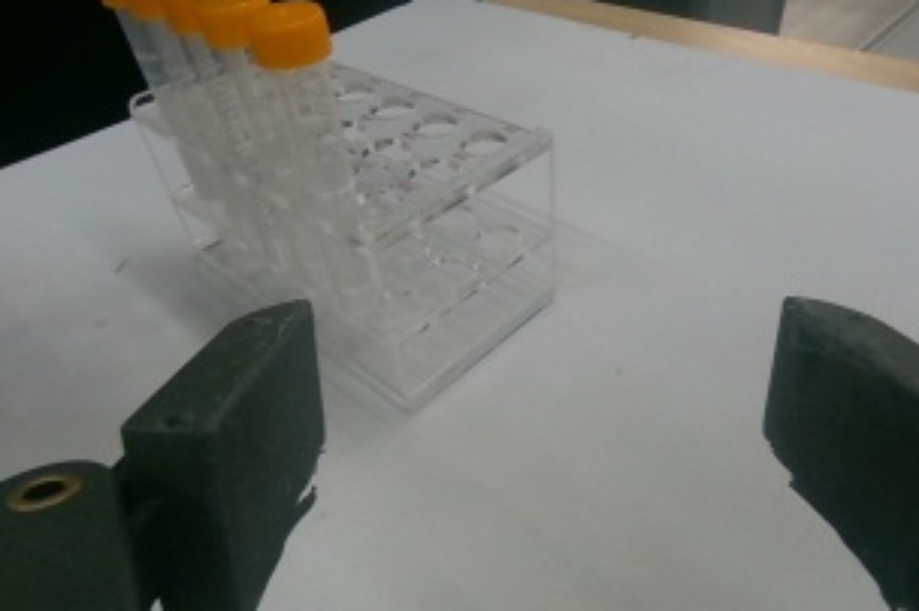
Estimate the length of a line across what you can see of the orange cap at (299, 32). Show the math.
Physical size ≈ 2.0 cm
Edge pixels: (251, 43), (328, 27)
Size in pixels = √((328 - 251)² + (43 - 27)²) = 79 px
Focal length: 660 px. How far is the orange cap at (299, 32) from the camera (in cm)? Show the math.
Distance from the camera = focal length · physical size / size in pixels = 660 · 2.0 / 79 = 16.7 cm
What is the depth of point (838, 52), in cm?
46.6
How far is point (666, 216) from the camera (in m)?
0.306
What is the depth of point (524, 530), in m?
0.195
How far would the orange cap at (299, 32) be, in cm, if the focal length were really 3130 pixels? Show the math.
Distance from the camera = focal length · physical size / size in pixels = 3130 · 2.0 / 79 = 79.2 cm
